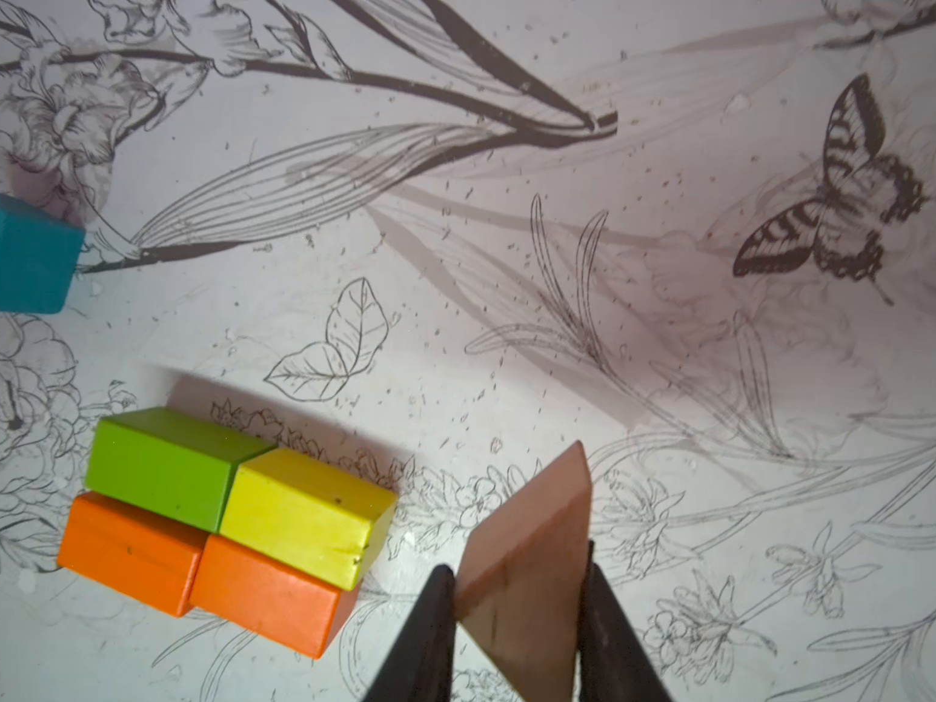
(1) how long the green brick @ [163, 463] in real life
I need it in centimeters. Round it.
Solution: My estimate is 6 centimeters.
